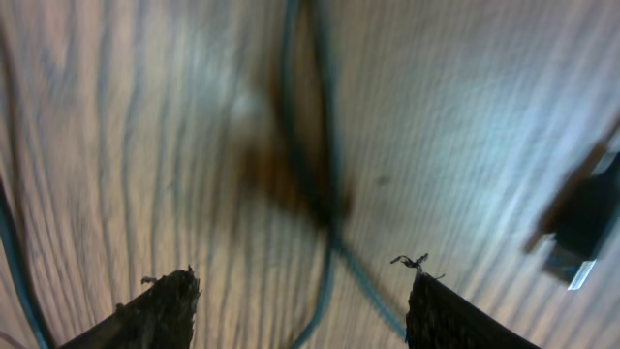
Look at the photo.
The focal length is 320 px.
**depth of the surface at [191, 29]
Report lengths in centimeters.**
9.7 cm

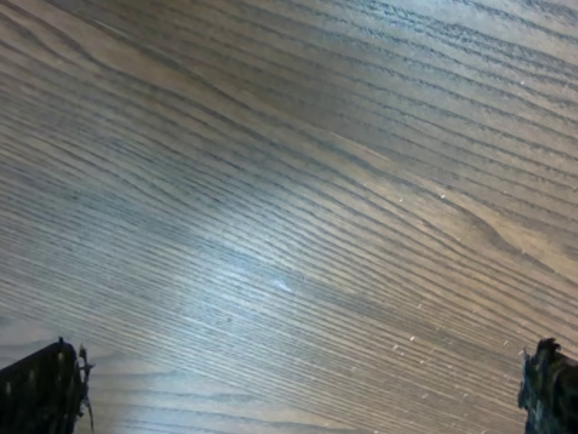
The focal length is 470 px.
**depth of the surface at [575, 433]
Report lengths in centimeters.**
8.0 cm

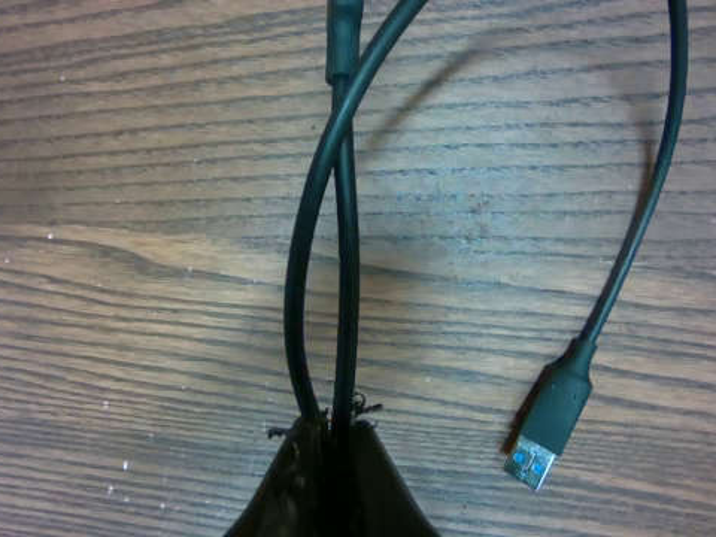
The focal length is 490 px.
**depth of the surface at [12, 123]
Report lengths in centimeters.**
17.4 cm

